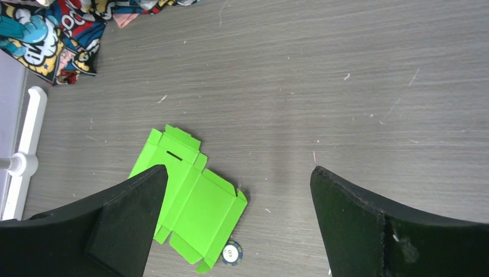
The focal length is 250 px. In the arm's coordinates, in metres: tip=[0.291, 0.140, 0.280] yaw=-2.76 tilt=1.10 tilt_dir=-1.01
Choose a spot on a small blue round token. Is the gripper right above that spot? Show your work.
Small blue round token: at (231, 254)
Spot straight below the gripper: (293, 183)
Error right in the picture ≈ -0.106 m
Error up in the picture ≈ -0.113 m
Picture right, in the arm's axes = (cos(yaw), sin(yaw)) = (cos(-2.76), sin(-2.76)) = (-0.928, -0.372)
Picture up, in the arm's axes = (-sin(yaw), cos(yaw)) = (0.372, -0.928)
Move = error right * picture right + error up * picture up = -0.106 * (-0.928, -0.372) + (-0.113) * (0.372, -0.928) = (0.056, 0.144) m
Target = tip + move = (0.291, 0.140) + (0.056, 0.144) = (0.347, 0.284) m
Distance to move = sqrt(0.056^2 + 0.144^2) = 0.155 m
Lined up (within 0.02 m)? 0.155 >= 0.02, so no
